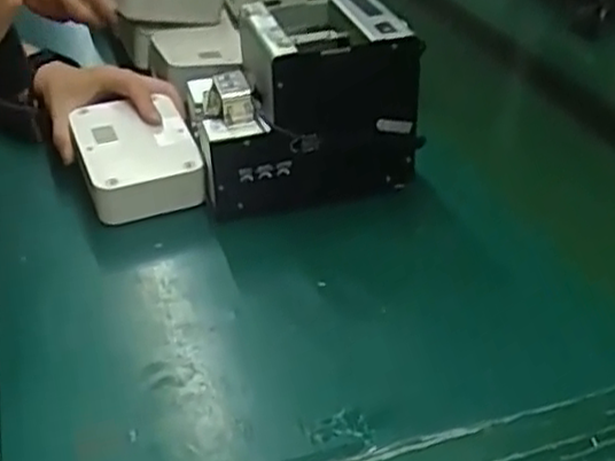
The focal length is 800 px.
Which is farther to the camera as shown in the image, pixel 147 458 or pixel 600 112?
pixel 600 112

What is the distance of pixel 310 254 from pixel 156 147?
168 millimetres

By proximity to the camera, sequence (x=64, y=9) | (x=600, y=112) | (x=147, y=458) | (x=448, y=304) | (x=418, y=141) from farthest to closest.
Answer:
(x=600, y=112)
(x=64, y=9)
(x=418, y=141)
(x=448, y=304)
(x=147, y=458)

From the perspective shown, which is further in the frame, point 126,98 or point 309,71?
point 126,98

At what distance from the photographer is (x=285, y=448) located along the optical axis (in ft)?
1.624

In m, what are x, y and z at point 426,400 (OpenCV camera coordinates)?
(0.087, 0.124, 0.589)

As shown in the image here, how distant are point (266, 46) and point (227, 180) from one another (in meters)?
0.116

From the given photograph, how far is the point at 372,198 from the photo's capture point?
69.8 centimetres

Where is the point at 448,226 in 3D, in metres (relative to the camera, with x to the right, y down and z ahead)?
(0.113, -0.003, 0.650)

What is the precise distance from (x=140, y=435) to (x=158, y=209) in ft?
0.787

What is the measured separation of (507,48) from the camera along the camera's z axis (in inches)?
52.20

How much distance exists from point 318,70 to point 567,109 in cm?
93.8

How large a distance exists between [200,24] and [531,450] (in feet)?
2.015

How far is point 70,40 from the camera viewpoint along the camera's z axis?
0.896 meters

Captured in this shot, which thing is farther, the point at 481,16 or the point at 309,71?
the point at 481,16

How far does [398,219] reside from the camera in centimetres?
66.3

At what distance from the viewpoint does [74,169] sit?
0.726m

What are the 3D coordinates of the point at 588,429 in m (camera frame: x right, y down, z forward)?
(0.173, 0.123, 0.502)

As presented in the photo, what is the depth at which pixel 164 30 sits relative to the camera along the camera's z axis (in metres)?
0.897

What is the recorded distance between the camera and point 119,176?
665 mm

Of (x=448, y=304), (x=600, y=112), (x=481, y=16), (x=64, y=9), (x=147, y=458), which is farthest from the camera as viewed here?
(x=600, y=112)

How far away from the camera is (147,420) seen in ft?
1.682

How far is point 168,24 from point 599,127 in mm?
891
